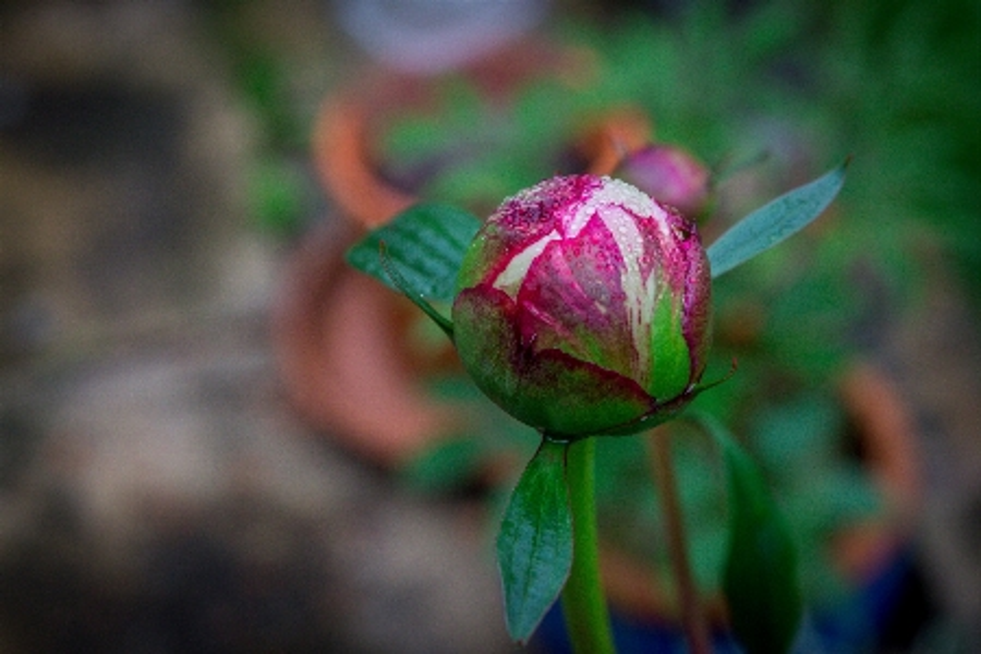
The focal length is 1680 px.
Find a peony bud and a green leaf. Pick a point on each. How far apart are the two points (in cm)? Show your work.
Peony bud: pixel (585, 308), depth ≈ 25.3 cm
Green leaf: pixel (535, 541), depth ≈ 26.2 cm
Difference across the image ≈ 3.7 cm
Depth difference = 26.2 - 25.3 = 0.9 cm
Straight-line distance = √(difference across the image² + depth difference²) = √(3.7² + 0.9²) = 3.8 cm
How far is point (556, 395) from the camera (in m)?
0.258
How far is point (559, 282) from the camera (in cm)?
25.4
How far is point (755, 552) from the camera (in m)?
0.329
